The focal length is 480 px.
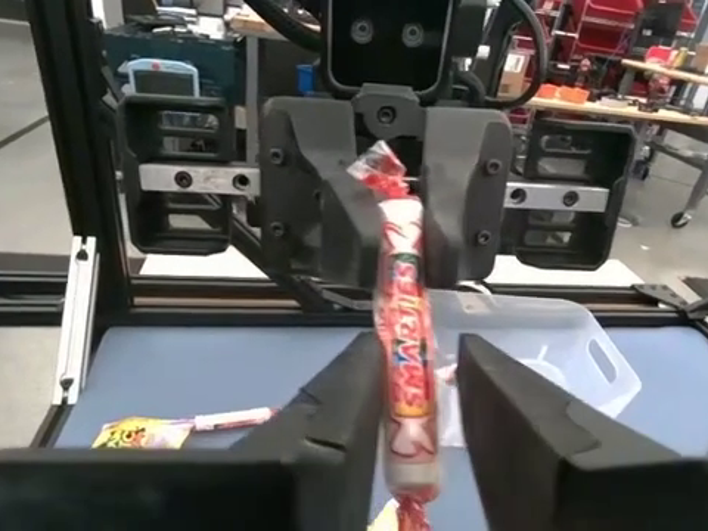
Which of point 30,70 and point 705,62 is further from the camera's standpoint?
point 30,70

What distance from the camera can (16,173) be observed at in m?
2.733

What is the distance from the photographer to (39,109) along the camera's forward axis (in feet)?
11.856

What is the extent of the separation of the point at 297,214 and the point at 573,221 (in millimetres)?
110

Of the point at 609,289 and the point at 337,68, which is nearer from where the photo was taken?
the point at 337,68

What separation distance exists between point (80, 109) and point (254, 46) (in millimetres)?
2004

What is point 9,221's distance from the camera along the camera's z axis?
2.283 meters

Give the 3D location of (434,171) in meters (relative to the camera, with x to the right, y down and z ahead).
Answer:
(0.024, -0.028, 0.141)

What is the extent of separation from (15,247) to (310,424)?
2508mm

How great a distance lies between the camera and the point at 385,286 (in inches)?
4.12

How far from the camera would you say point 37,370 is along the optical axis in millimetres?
1521

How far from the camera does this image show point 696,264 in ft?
8.744

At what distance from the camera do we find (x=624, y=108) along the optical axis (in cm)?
282.9

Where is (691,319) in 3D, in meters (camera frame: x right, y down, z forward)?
(0.453, 0.072, 0.615)

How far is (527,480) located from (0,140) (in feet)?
12.467

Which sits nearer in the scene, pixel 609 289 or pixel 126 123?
pixel 126 123

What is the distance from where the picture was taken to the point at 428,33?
176 millimetres
